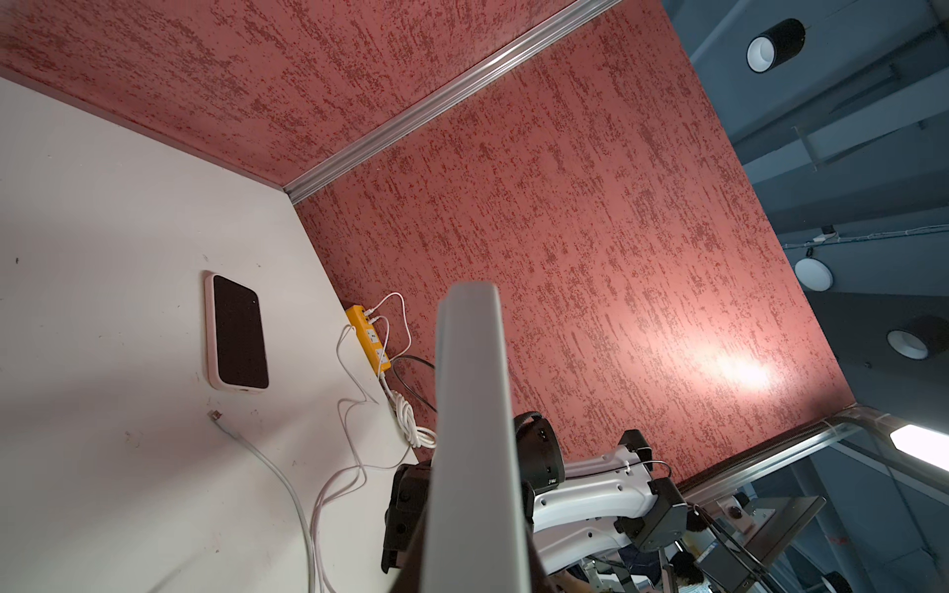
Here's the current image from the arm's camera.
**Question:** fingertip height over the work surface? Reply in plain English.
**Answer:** The fingertips are 30.1 cm off the work surface.

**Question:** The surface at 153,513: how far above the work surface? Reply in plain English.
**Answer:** Relative to the work surface, the height of the surface at 153,513 is 0.0 cm.

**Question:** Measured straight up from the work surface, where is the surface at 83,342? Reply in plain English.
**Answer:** The surface at 83,342 is 0.0 cm above the work surface.

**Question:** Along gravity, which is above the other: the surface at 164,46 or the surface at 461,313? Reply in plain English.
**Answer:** The one that's higher is the surface at 461,313.

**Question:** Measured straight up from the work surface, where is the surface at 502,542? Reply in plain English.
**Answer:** Relative to the work surface, the height of the surface at 502,542 is 31.6 cm.

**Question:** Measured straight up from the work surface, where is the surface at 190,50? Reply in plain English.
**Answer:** The surface at 190,50 is 12.1 cm above the work surface.

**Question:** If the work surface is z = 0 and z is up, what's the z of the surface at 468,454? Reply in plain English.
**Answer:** The surface at 468,454 is 31.6 cm above the work surface.

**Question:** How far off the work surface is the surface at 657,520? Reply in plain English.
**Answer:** The surface at 657,520 is 37.8 cm above the work surface.

